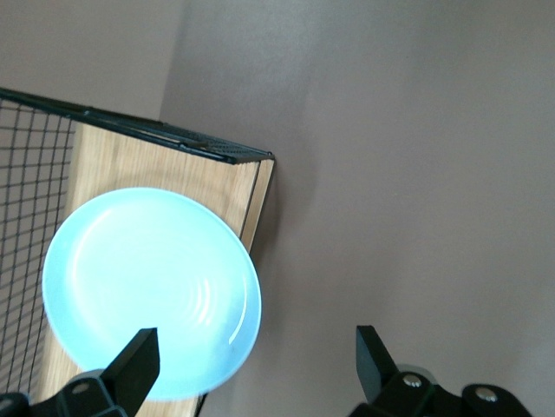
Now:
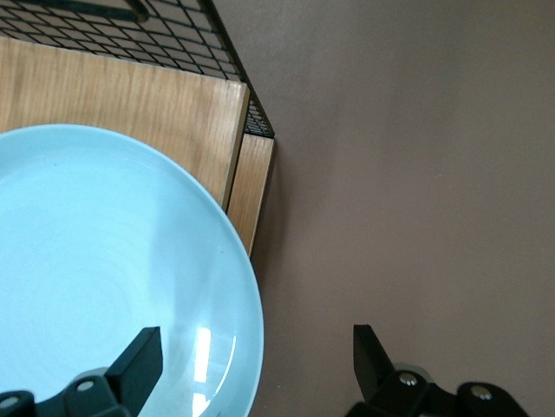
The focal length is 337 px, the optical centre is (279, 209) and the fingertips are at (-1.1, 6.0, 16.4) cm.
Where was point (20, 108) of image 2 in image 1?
[116, 165]
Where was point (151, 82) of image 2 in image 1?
[199, 158]
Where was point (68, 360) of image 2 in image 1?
[148, 307]
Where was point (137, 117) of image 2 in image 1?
[190, 178]
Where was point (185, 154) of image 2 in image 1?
[218, 202]
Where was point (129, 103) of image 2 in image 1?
[185, 169]
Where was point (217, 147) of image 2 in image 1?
[238, 199]
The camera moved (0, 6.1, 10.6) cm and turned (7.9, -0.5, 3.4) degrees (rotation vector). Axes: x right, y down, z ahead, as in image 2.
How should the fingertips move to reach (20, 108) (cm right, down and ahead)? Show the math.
In image 1: (116, 165)
Lens distortion: small
Corrected for the turn = (116, 165) rotated by (-7.9, 0.5, -3.4) degrees = (120, 221)
Disparity in y = 221 − 108 = 113 px
Pixels from centre = 221 − 209 = 12 px
Depth = (focal length × move down − pixels from centre × move ahead) / disparity = (337 × 6.1 − 12 × 10.6) / 113 = (2055.7 − 127.2) / 113 = 1928.5 / 113 = 17.1 cm
Right of the camera ≈ -13.3 cm
Down from the camera ≈ -5.2 cm
From the fingertips = (right, down, depth) − fingertips = (-13.3, -5.2, 17.1) − (-1.1, 6.0, 16.4) = (-12.2, -11.2, 0.7) cm
Would the fingertips close on that exact spot? no
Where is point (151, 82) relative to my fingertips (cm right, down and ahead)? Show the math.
In image 1: (199, 158)
Lens distortion: small
Corrected for the turn = (199, 158) rotated by (-7.9, 0.5, -3.4) degrees = (201, 210)
Disparity in y = 210 − 82 = 128 px
Pixels from centre = 210 − 209 = 1 px
Depth = (focal length × move down − pixels from centre × move ahead) / disparity = (337 × 6.1 − 1 × 10.6) / 128 = (2055.7 − 10.6) / 128 = 2045.1 / 128 = 16.0 cm
Right of the camera = (x − centre x) × depth / focal length = (151 − 279) × 16.0 / 337 = -6.1 cm
Down from the camera = (y − centre y) × depth / focal length = (82 − 209) × 16.0 / 337 = -6.0 cm
From the fingertips = (right, down, depth) − fingertips = (-6.1, -6.0, 16.0) − (-1.1, 6.0, 16.4) = (-5.0, -12.0, -0.4) cm
Would the fingertips close on that exact spot? no
